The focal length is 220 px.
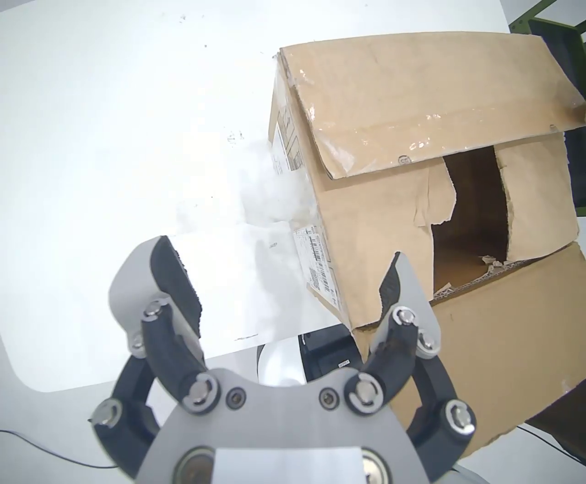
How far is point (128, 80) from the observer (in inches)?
11.33

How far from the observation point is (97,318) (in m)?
0.301

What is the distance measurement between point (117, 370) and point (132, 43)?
476mm

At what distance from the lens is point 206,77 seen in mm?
303

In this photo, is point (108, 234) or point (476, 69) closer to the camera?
point (476, 69)

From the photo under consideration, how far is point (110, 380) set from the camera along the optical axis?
1.017 ft

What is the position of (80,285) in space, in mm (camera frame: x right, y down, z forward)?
(-293, 58, 296)

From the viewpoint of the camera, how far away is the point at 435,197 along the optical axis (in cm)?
18.2

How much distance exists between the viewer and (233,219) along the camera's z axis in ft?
1.054

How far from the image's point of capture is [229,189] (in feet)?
1.043

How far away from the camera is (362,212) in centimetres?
17.2

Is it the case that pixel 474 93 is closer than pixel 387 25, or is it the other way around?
pixel 474 93

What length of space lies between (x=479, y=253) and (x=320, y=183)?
24.5 cm

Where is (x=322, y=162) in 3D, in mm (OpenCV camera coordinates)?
(28, -63, 168)

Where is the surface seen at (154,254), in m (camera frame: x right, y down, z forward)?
(-0.057, 0.004, 0.093)

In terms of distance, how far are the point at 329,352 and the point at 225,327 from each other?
0.549 meters

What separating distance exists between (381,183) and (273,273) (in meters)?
0.210

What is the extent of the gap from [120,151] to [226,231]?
183mm

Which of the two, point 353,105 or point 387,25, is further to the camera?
point 387,25

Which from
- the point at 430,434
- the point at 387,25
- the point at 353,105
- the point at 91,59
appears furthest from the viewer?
the point at 387,25

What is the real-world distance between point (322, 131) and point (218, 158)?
0.644 ft

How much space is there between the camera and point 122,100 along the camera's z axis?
0.289 meters

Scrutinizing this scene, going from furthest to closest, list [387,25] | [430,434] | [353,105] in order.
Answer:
1. [387,25]
2. [353,105]
3. [430,434]
